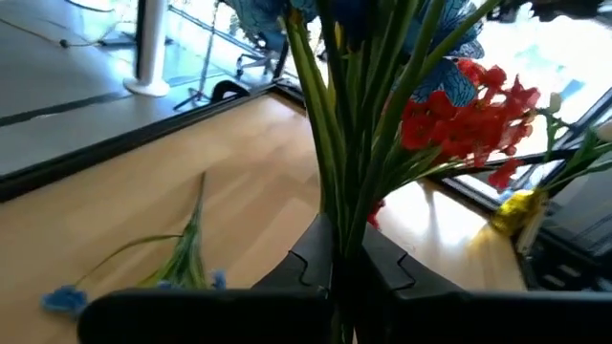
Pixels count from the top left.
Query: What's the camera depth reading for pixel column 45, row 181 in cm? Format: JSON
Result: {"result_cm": 36.4}
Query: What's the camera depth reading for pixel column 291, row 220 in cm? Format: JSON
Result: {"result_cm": 49.1}
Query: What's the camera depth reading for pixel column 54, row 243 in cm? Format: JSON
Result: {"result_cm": 31.8}
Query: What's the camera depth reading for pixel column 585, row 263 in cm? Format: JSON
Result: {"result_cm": 75.0}
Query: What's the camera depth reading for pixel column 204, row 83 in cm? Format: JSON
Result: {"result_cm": 273.3}
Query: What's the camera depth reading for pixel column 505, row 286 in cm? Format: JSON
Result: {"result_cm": 58.6}
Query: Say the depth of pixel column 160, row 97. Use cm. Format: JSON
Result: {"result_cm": 228.8}
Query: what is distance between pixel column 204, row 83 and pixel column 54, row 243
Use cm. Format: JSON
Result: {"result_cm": 265.5}
